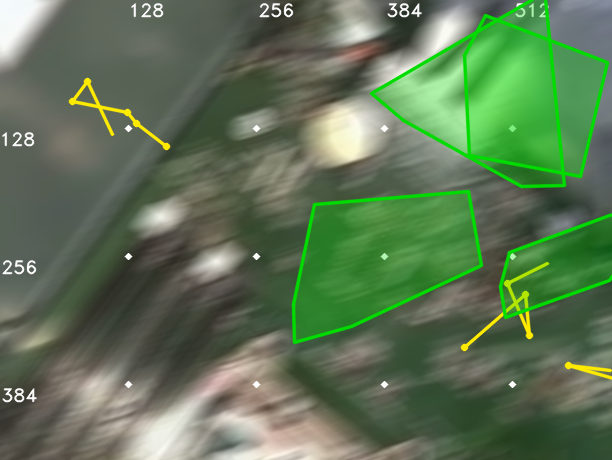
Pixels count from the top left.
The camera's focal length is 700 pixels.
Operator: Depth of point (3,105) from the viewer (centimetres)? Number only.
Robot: 10.1
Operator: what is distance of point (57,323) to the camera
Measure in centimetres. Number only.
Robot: 21.3
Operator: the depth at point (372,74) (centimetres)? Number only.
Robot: 22.4
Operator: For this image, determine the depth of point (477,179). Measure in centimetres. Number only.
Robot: 22.7
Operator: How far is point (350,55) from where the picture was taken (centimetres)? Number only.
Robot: 20.5
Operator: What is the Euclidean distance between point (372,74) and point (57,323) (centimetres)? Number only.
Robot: 12.7
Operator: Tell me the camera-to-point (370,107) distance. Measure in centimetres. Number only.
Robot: 22.4
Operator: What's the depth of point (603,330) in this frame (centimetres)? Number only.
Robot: 22.9
